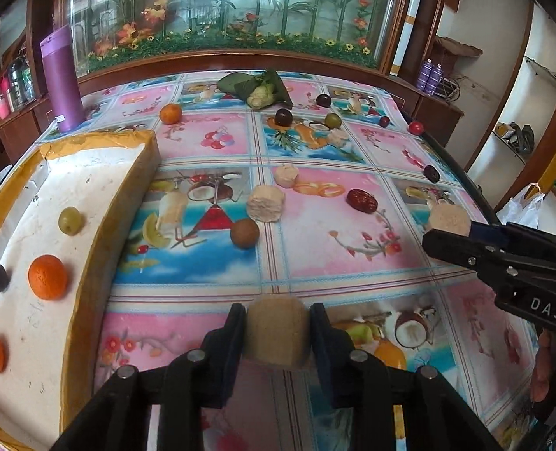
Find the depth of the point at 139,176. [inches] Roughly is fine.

7

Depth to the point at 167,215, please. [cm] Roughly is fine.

19

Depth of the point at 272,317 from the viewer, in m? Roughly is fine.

0.10

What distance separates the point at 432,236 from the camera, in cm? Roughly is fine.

13

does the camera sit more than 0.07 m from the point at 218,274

Yep

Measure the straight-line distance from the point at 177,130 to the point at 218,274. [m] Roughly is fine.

0.23

